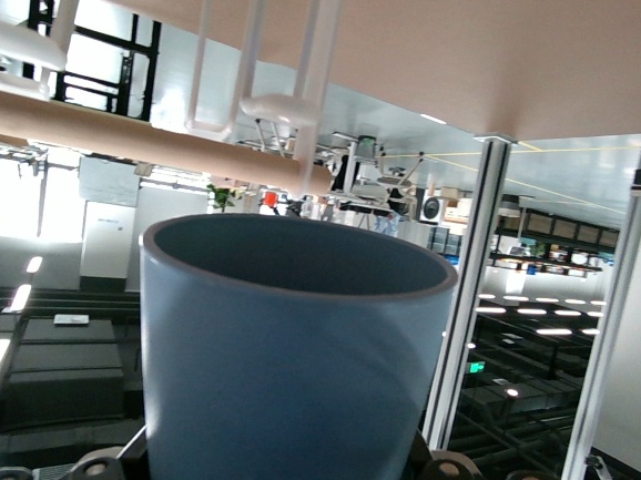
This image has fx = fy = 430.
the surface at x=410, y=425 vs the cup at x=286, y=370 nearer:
the cup at x=286, y=370
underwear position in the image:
not in this picture
